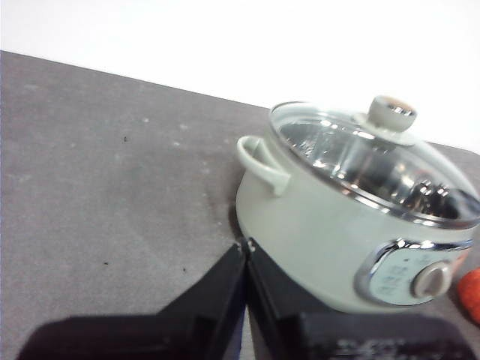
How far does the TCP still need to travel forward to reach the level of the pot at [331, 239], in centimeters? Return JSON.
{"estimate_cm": 15}

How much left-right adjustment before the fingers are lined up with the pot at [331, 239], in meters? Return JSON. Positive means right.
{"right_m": 0.07}

